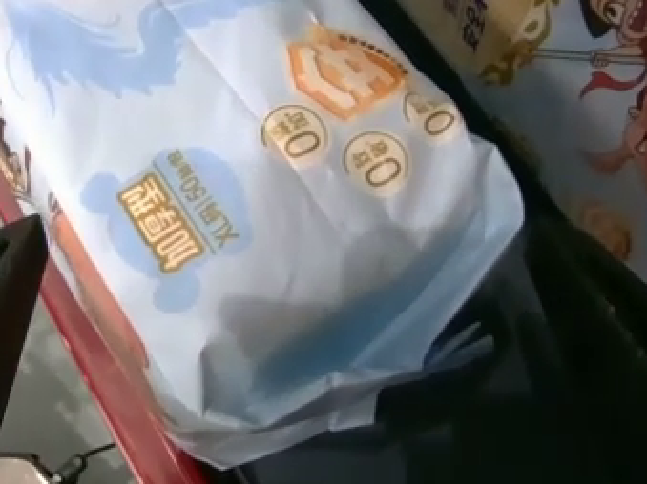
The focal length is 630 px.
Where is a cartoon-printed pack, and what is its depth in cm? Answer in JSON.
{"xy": [256, 174], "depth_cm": 9.8}
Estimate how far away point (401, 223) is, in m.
0.096
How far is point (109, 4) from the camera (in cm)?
11.3
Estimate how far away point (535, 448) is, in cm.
18.4
